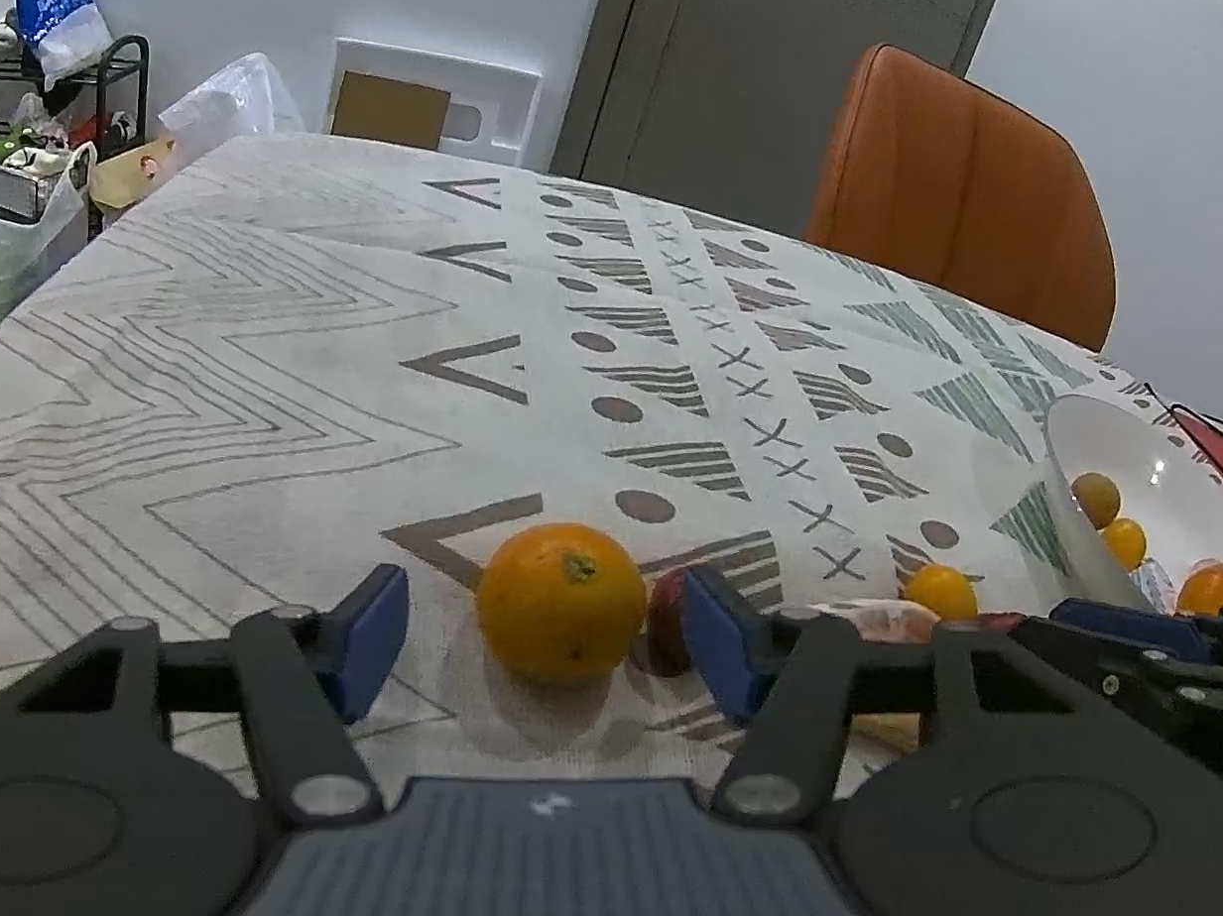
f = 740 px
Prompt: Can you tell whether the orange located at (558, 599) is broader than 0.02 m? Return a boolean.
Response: true

